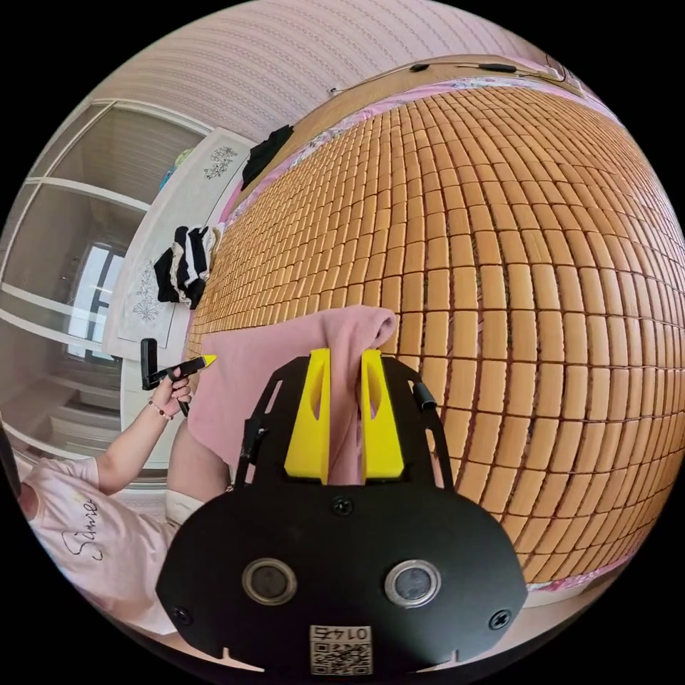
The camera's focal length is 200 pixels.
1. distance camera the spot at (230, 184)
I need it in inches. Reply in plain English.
Along the camera's viewing axis, the spot at (230, 184) is 41.1 in out.
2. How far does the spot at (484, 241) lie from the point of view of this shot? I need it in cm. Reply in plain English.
Relative to the camera, the spot at (484, 241) sits at a depth of 14.5 cm.
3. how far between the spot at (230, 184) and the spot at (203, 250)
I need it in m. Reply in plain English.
The vector from the spot at (230, 184) to the spot at (203, 250) has a length of 0.775 m.
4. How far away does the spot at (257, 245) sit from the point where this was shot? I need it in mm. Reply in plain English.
The distance between the lens and the spot at (257, 245) is 490 mm.
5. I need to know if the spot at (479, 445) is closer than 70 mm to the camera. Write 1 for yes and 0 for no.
0
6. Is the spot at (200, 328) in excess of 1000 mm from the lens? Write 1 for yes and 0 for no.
0
